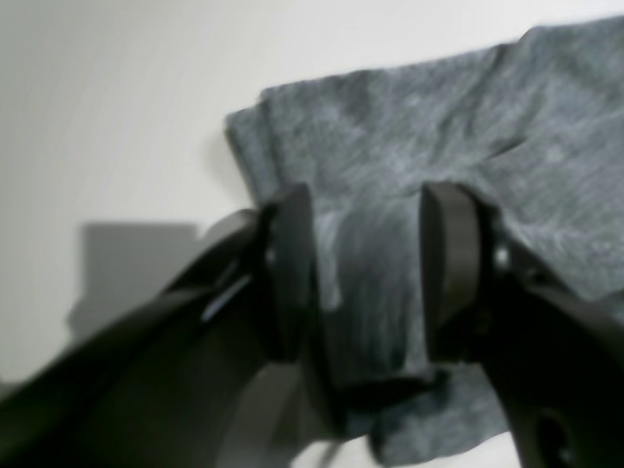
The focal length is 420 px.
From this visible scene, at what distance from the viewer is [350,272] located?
161 mm

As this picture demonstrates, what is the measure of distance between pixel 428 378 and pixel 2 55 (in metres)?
0.228

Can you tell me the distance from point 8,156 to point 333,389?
0.166 m

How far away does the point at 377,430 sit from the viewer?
168 millimetres

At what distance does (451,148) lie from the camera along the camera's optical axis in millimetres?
189

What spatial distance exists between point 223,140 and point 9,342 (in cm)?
11.6

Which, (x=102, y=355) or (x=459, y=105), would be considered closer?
(x=102, y=355)

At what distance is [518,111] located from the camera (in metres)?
0.187

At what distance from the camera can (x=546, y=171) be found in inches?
6.66

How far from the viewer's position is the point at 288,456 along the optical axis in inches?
6.90

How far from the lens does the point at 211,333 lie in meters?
0.081

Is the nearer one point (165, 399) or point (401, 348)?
point (165, 399)

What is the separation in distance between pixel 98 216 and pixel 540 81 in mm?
208

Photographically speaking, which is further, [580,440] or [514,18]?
[514,18]

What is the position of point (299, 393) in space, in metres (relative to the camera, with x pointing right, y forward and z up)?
(-0.005, 0.178, -0.067)

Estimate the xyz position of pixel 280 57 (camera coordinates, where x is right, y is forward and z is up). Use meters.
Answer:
(-0.014, 0.206, 0.084)

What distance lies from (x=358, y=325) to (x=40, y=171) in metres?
0.147

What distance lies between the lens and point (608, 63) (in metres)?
0.188

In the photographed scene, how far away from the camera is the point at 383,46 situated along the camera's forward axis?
207mm

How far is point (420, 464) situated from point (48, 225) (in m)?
0.184

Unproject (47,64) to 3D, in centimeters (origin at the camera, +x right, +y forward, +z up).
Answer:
(-11.3, 20.4, 7.4)
